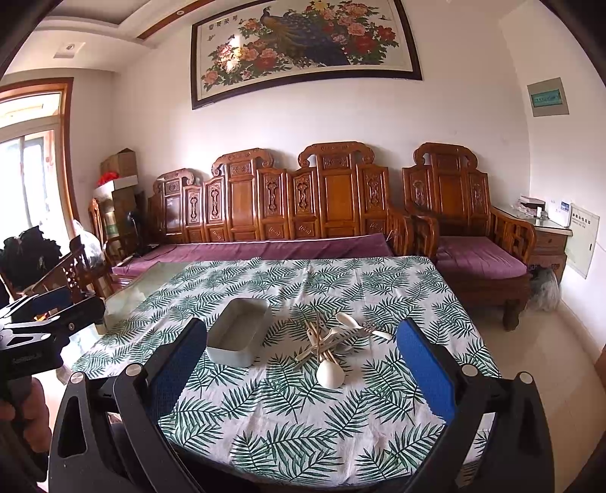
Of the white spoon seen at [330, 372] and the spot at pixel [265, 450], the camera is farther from the white spoon seen at [330, 372].
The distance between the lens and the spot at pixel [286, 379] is 17 inches.
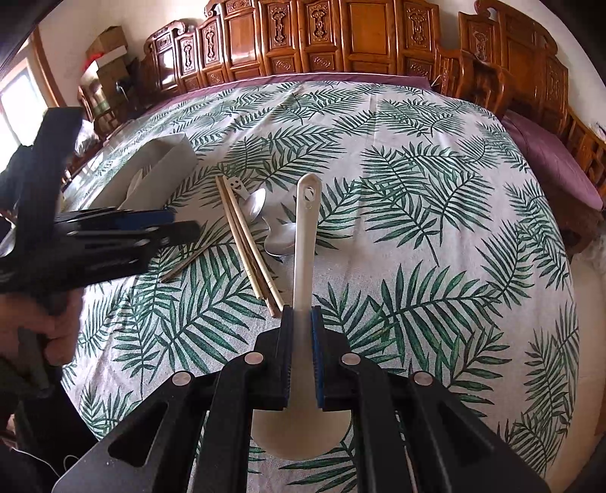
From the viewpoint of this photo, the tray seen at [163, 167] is 10 inches away.
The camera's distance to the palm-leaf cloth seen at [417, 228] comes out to 8 inches.
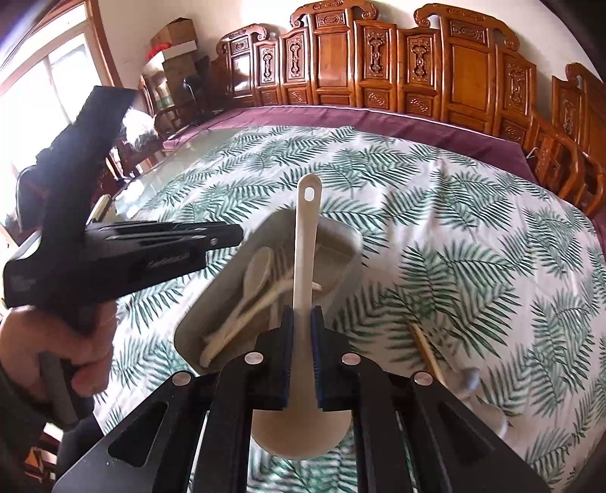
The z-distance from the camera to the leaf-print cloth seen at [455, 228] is 11 inches.
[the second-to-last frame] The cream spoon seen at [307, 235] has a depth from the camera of 5 inches.
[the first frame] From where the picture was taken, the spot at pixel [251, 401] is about 15 inches away.
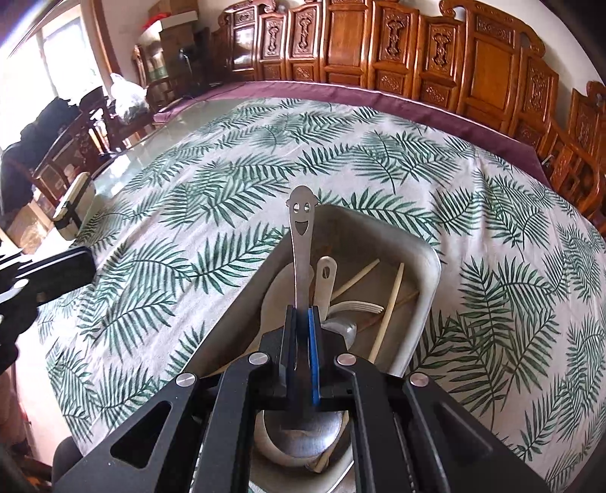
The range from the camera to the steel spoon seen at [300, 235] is 5 inches.
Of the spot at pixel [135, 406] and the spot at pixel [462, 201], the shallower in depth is the spot at pixel [135, 406].
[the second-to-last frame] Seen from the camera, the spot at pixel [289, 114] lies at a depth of 41 inches.
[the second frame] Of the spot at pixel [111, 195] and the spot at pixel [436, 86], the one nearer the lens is the spot at pixel [111, 195].
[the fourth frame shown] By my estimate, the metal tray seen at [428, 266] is 7 inches from the camera.
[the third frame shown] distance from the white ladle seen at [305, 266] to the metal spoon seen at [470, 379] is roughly 8 inches
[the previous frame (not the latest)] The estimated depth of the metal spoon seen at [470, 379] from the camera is 6 inches.
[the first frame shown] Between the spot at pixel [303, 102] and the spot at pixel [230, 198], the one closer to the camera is the spot at pixel [303, 102].
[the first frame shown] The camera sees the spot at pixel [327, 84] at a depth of 52 inches.
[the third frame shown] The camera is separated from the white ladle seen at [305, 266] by 5 inches.
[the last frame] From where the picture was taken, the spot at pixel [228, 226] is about 11 inches away.
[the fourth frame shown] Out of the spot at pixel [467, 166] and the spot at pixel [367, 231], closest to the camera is the spot at pixel [367, 231].
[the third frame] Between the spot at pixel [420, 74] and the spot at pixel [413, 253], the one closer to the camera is the spot at pixel [413, 253].
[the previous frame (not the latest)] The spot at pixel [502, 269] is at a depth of 9 inches.
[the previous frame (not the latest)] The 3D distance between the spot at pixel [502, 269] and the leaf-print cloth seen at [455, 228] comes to 4 inches.
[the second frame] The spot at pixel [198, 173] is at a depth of 12 inches.
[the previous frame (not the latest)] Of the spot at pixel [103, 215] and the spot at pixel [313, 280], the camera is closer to the spot at pixel [313, 280].
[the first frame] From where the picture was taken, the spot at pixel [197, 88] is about 57 inches away.
